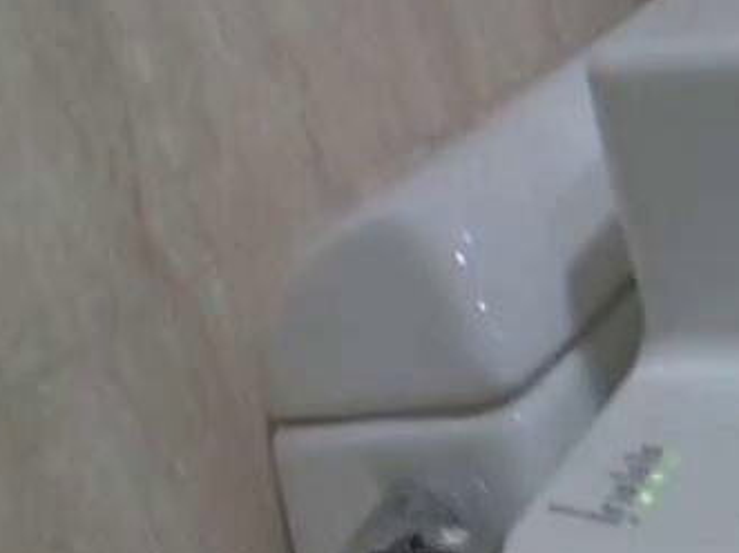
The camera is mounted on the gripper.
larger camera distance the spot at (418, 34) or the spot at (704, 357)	the spot at (418, 34)
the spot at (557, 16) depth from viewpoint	57 cm
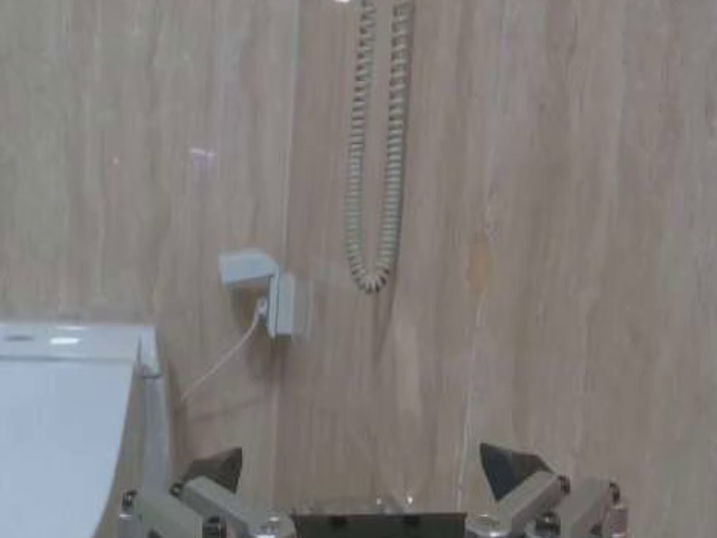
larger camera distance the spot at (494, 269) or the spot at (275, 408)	the spot at (275, 408)
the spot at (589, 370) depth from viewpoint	22 cm
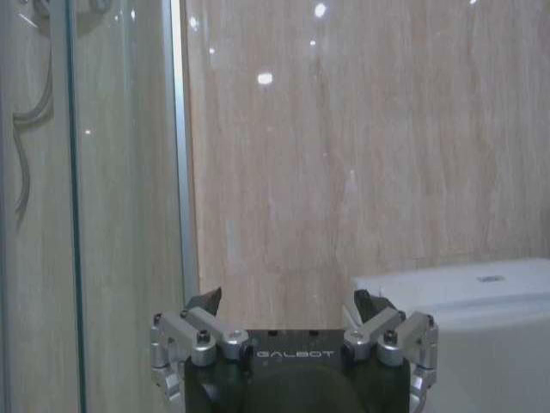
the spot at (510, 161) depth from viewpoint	62 cm
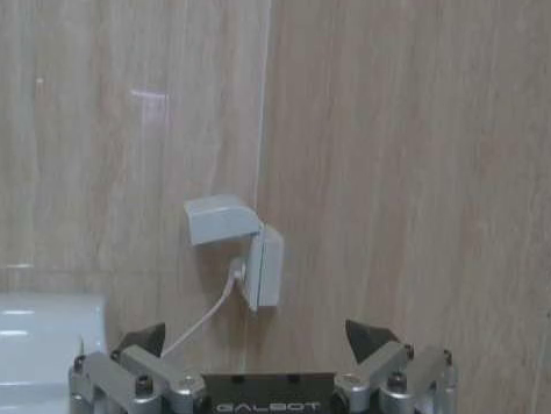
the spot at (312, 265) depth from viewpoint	44 cm
